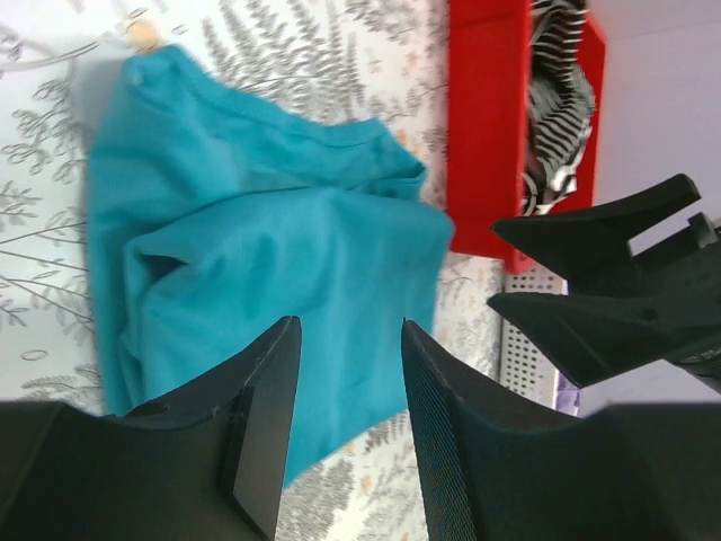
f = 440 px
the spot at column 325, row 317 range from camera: 11 in
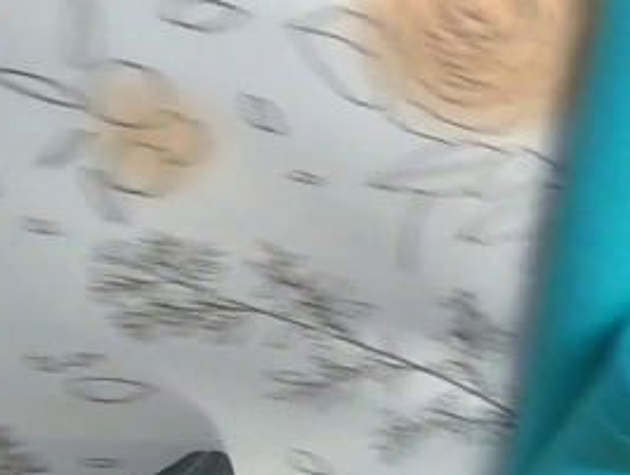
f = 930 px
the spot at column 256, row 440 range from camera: 6 in
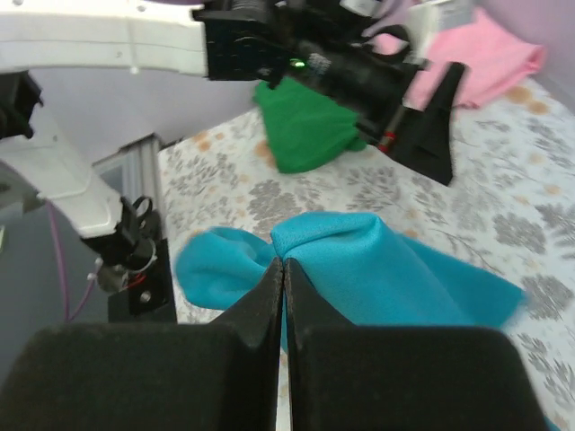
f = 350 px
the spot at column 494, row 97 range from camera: 24 in
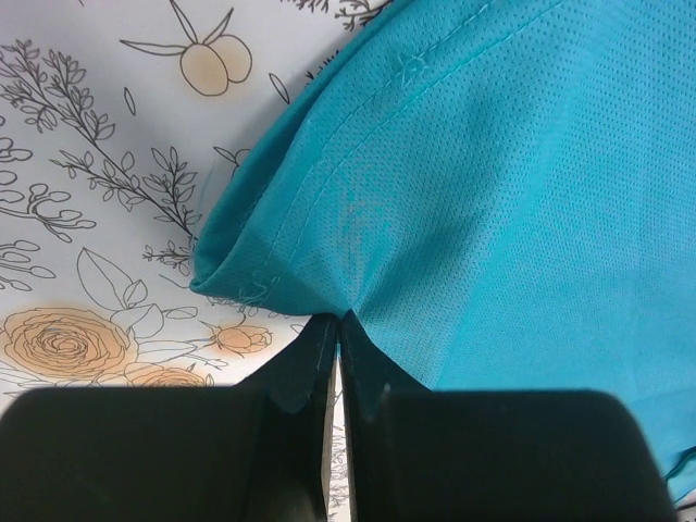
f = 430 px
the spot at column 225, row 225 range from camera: 5 in
